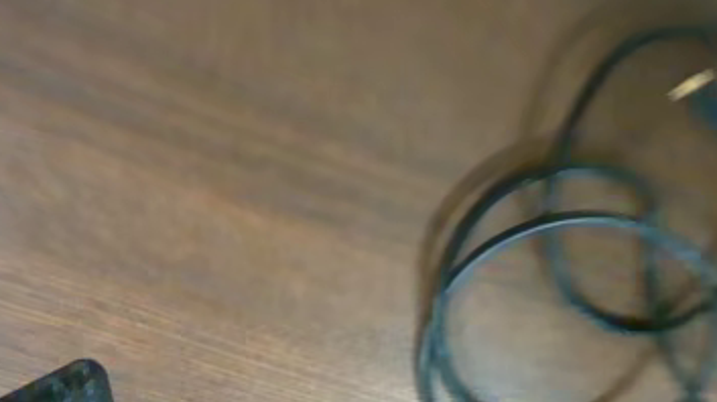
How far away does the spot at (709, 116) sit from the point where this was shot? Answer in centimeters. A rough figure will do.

30cm.

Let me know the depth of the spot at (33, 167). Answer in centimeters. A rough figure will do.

25cm.

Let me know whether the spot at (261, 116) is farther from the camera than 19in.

No.

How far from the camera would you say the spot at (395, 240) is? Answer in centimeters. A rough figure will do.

28cm.

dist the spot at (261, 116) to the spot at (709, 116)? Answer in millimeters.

208mm.

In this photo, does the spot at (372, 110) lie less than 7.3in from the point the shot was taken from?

No.

